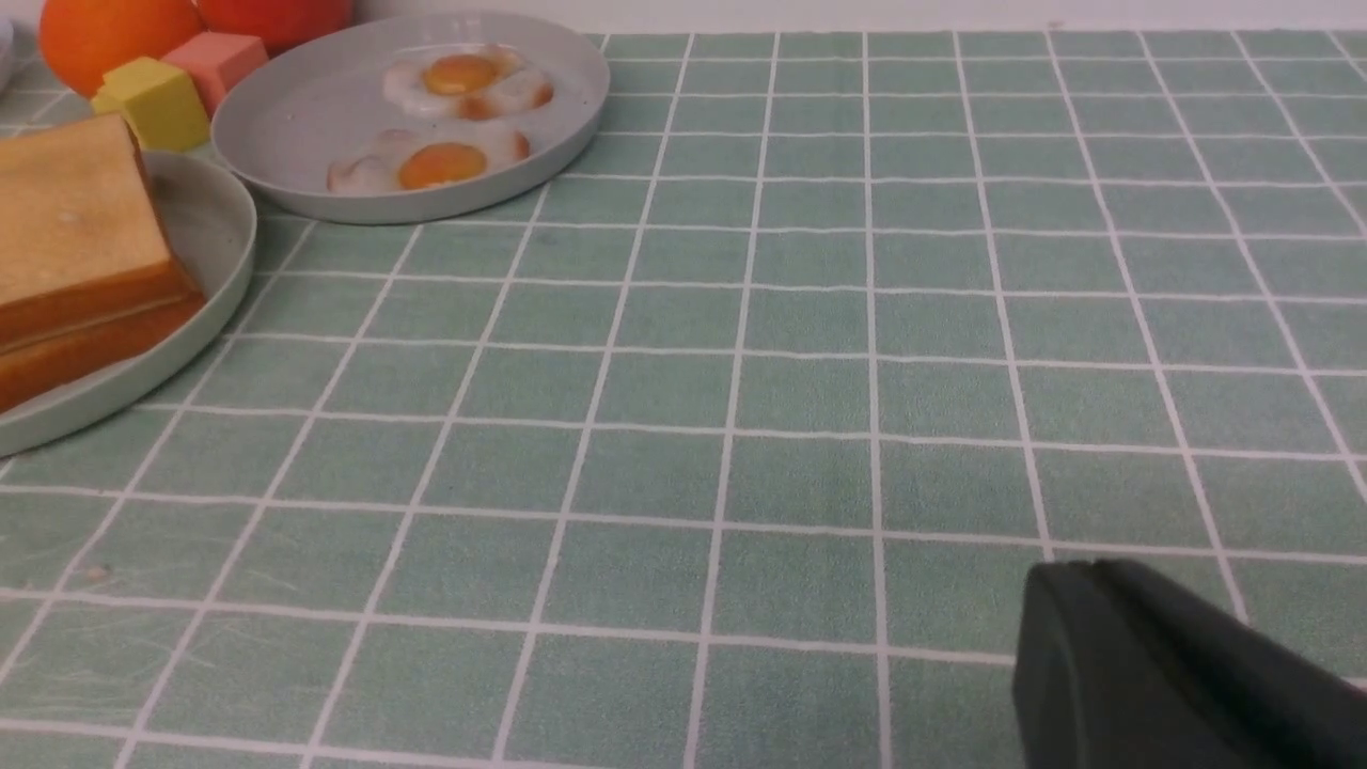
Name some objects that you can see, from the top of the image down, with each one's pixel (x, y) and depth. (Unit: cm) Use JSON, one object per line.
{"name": "pink block", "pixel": [215, 62], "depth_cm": 47.4}
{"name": "fried egg", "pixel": [485, 83], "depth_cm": 50.4}
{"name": "yellow block", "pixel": [160, 101], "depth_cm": 45.9}
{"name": "gray plate", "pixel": [279, 129], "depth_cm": 48.1}
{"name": "fried egg", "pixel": [394, 160], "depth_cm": 45.0}
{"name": "gray plate", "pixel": [209, 218], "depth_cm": 42.4}
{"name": "toast bread slice", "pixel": [83, 241], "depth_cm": 35.2}
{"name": "toast bread slice", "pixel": [31, 371], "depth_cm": 34.6}

